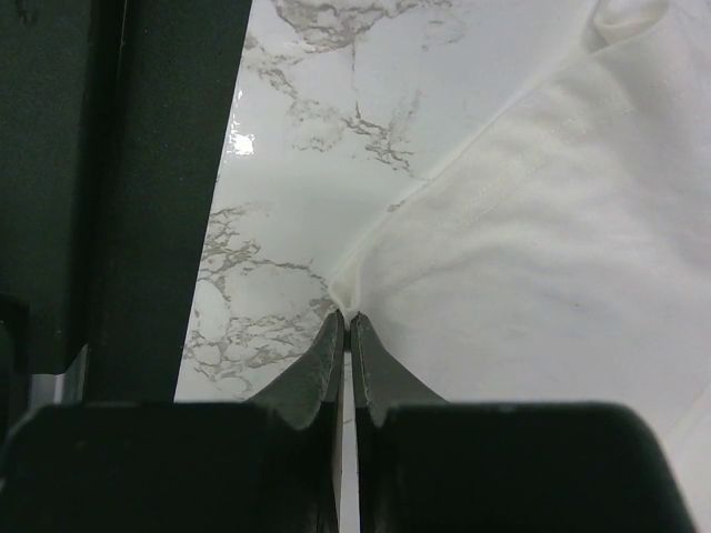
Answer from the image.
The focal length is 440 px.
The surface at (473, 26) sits 125 mm from the camera.
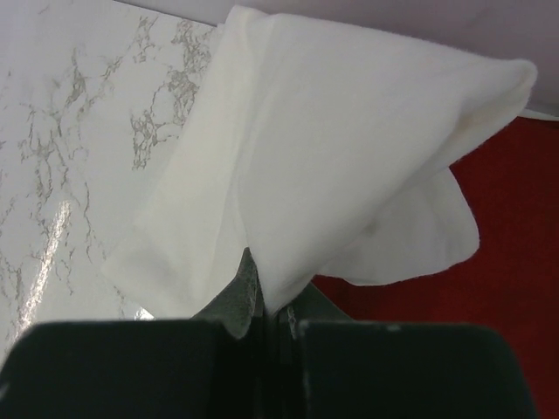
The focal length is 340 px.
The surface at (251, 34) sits 226 mm from the camera.
